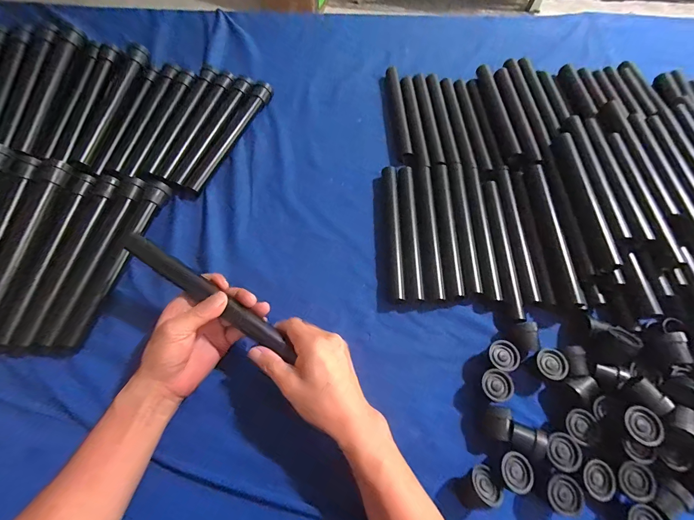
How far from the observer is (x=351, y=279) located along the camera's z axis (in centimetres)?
46.1

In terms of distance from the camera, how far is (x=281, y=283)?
0.456m

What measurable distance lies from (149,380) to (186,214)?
0.248 m

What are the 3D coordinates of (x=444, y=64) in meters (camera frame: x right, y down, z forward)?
(0.200, -0.400, 0.666)

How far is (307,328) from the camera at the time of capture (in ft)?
1.146

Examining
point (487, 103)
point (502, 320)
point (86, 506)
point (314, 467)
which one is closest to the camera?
point (86, 506)

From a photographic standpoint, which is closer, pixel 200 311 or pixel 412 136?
pixel 200 311

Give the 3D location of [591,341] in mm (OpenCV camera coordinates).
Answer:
(300, 101, 400)

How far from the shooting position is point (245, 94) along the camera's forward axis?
0.576 metres

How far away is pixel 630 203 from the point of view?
446mm

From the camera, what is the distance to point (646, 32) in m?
0.736

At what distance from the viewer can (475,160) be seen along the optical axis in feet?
1.736

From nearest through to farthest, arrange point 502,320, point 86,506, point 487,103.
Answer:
point 86,506 < point 502,320 < point 487,103

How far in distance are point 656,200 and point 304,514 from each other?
599 mm

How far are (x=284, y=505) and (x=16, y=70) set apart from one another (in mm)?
718

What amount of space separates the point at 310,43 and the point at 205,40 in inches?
8.47

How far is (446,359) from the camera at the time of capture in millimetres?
410

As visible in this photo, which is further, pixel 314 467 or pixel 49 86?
pixel 49 86

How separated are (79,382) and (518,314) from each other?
0.551 metres

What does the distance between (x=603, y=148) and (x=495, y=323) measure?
1.039ft

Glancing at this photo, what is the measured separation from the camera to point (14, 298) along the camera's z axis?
0.396m

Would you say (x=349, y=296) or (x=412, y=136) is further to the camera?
(x=412, y=136)

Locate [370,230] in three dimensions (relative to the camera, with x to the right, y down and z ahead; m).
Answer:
(0.035, -0.045, 0.493)
